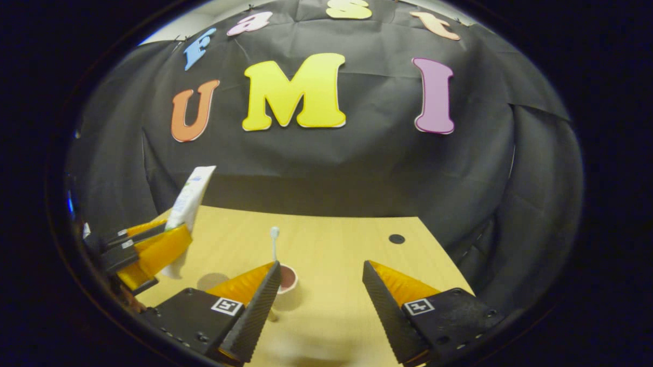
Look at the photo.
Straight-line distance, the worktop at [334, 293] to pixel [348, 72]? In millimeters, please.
Somewhere around 678 mm.

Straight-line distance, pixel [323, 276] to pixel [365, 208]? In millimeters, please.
Somewhere around 322 mm.

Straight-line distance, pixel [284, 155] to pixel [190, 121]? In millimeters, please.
Somewhere around 472 mm.

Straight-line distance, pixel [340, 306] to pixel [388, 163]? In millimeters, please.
Somewhere around 459 mm.

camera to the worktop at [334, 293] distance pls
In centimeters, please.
Roughly 29.8 cm from the viewpoint.

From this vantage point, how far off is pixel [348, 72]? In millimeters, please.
About 435 mm.

